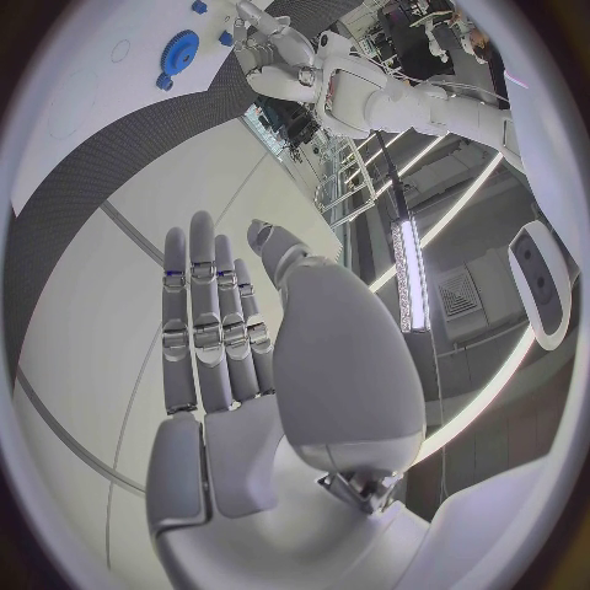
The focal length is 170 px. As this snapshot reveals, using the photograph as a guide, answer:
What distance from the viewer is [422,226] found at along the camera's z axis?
2310mm

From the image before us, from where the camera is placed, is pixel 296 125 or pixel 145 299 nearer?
pixel 145 299

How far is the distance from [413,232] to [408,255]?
78mm

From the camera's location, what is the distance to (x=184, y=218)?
0.943 metres

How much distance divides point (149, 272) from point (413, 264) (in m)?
1.409

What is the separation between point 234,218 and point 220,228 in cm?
11.8

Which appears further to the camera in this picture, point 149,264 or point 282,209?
point 282,209

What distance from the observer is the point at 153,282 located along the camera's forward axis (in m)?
0.870

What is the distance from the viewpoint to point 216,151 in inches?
37.81

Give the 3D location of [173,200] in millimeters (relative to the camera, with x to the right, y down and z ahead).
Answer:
(-759, -493, 874)

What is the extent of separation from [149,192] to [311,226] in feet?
4.273

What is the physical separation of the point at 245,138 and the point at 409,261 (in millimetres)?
1281

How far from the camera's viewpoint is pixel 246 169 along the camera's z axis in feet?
3.623

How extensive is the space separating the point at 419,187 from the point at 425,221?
810 mm

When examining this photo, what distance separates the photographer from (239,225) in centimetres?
118.0

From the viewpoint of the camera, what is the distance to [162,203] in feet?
2.724

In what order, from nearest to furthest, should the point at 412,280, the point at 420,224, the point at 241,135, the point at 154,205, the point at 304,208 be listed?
the point at 412,280, the point at 154,205, the point at 241,135, the point at 304,208, the point at 420,224

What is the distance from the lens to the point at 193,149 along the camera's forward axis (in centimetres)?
86.9

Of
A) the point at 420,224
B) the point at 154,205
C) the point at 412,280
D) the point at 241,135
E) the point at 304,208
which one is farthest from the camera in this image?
the point at 420,224

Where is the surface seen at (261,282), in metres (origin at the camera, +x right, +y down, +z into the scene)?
(-0.226, -0.080, 1.315)

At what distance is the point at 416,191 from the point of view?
2.602 meters

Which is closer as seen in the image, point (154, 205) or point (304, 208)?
point (154, 205)

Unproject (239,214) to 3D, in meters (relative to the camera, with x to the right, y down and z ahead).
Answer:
(-0.379, -0.482, 1.163)
